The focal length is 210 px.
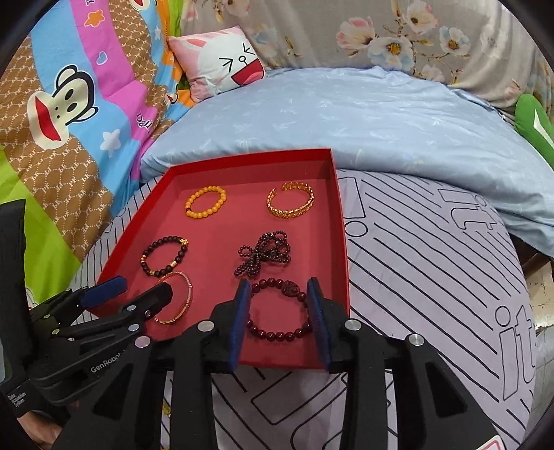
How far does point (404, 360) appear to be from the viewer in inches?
2.35

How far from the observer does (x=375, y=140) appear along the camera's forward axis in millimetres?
286

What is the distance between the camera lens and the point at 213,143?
1.142 feet

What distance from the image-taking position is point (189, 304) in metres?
0.190

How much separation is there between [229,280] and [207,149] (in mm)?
255

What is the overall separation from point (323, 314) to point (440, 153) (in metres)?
0.330

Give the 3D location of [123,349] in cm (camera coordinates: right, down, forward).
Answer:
(-8.2, 6.1, 7.9)

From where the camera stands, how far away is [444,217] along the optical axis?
209 mm

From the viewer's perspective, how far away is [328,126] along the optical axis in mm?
332

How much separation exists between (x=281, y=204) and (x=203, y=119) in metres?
0.376

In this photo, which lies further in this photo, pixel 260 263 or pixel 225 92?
pixel 225 92

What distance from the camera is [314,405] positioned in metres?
0.118

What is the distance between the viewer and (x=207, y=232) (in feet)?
0.828

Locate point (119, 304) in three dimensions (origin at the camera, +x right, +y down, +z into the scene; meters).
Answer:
(-0.183, 0.082, 0.189)

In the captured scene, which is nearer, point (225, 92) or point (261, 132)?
point (261, 132)

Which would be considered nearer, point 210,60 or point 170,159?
point 170,159

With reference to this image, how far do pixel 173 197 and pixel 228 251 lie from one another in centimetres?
15.2
